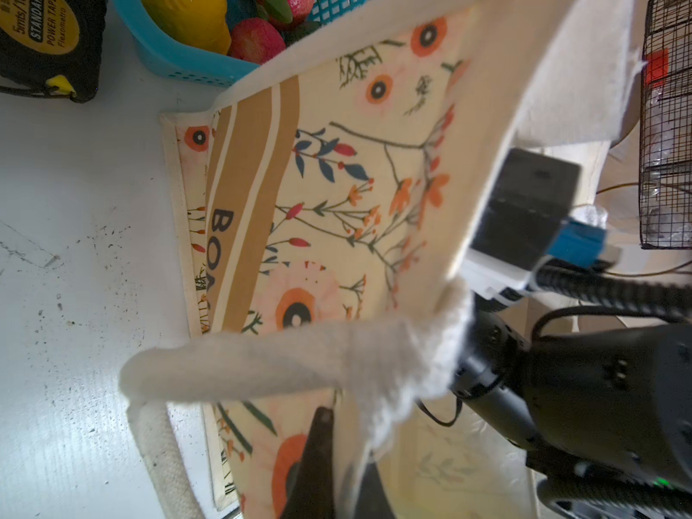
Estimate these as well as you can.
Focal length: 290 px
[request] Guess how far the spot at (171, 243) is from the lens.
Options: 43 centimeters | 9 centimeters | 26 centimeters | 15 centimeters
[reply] 26 centimeters
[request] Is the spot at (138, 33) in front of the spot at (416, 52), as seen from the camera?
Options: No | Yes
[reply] No
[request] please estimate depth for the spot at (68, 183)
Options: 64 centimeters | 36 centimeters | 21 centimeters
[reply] 21 centimeters
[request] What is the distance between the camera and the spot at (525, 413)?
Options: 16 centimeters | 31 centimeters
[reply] 16 centimeters
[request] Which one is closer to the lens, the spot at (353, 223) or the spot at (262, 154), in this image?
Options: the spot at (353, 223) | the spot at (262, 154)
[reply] the spot at (353, 223)
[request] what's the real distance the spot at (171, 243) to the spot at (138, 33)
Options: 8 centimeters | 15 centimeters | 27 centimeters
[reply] 15 centimeters
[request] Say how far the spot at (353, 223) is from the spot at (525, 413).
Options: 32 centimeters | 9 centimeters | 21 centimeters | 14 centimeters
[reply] 14 centimeters
